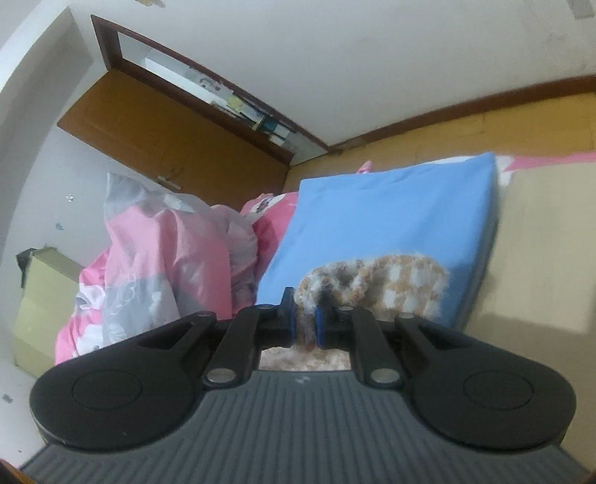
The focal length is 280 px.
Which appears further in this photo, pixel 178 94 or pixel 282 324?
pixel 178 94

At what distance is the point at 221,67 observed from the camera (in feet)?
4.34

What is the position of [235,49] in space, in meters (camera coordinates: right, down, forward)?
(-0.338, -0.938, 1.134)

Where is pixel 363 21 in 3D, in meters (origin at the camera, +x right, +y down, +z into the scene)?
(0.217, -0.772, 0.755)

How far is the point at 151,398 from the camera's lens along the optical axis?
4.6 centimetres

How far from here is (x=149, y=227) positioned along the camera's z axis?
0.46 meters

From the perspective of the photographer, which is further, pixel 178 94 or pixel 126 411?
pixel 178 94

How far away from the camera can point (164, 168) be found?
1.87 m

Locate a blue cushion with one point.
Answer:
[391, 209]

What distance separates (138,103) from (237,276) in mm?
2096

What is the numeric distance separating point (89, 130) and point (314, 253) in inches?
89.82

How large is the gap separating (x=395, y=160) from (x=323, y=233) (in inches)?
47.28

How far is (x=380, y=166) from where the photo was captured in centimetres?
139.5

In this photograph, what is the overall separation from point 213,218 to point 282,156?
75.22 inches

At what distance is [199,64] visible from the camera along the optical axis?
1342mm

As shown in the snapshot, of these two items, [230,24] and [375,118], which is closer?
[230,24]

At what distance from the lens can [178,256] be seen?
0.45 meters

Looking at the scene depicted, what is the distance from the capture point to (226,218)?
1.989 ft
